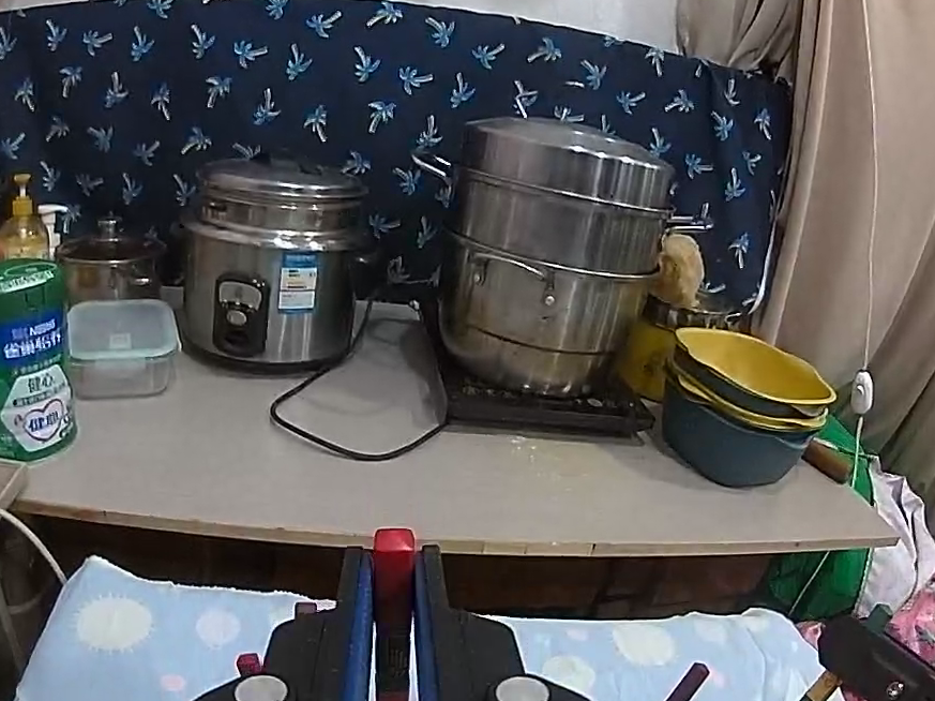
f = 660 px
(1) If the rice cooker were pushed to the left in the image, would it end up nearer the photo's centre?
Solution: No
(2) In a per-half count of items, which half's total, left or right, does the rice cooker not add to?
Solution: Right
